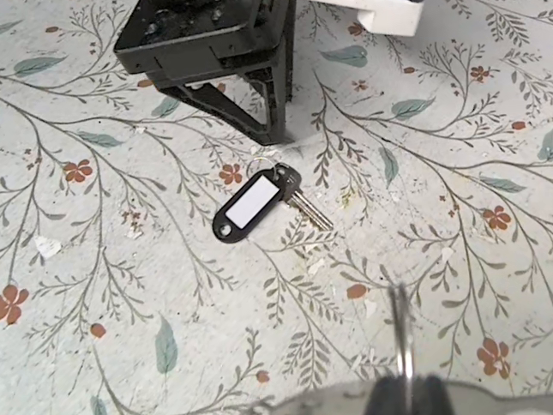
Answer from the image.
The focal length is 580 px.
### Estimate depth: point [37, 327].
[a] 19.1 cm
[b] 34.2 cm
[b]

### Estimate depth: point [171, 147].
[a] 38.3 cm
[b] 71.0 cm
[a]

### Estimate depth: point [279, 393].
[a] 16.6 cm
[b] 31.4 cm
[b]

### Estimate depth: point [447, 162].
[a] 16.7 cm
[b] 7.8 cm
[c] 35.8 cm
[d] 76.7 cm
[c]

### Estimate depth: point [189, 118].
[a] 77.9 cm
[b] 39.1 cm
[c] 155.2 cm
[b]

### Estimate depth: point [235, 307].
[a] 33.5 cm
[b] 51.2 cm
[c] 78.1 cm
[a]

